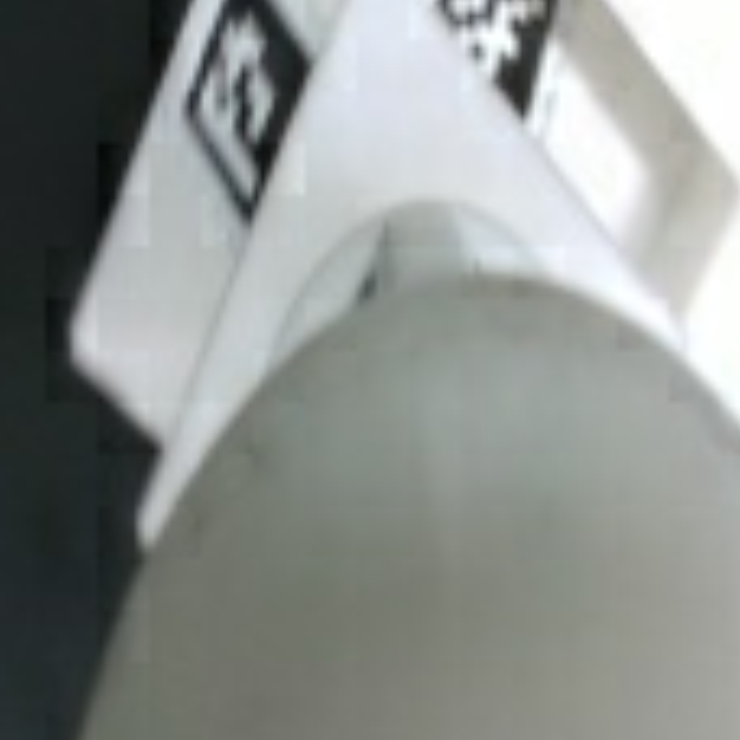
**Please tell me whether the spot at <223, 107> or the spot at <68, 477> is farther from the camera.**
the spot at <68, 477>

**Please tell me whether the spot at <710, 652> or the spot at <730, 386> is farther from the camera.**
the spot at <730, 386>

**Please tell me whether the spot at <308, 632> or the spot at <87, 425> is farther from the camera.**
the spot at <87, 425>

